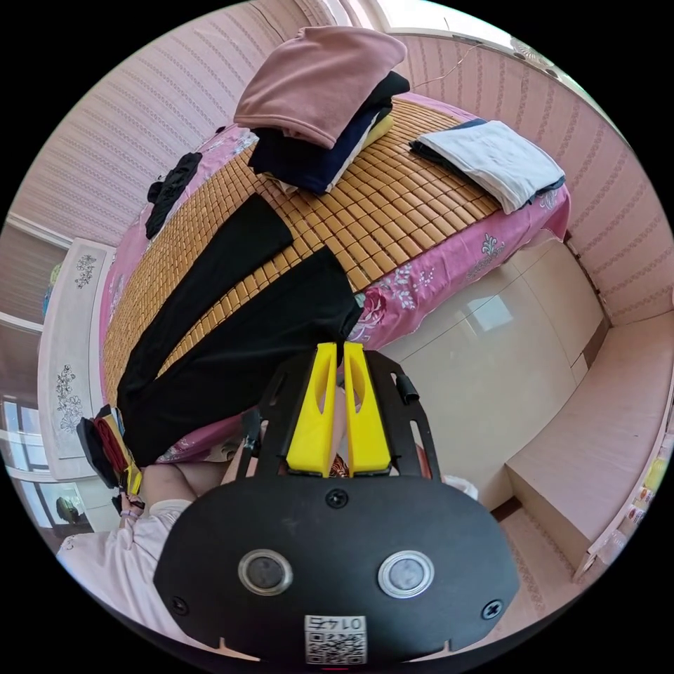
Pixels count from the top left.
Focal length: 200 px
The depth of the point at (181, 227) is 51 cm.
Along the viewing axis, the point at (446, 418) lies beyond the point at (183, 264) by 22 cm.
The camera sees the point at (414, 260) at a depth of 27 cm.
The point at (237, 349) sits 33 cm from the camera.
The estimated depth of the point at (469, 272) from the camera is 30 cm.
In camera coordinates, the point at (302, 190) has a depth of 35 cm.
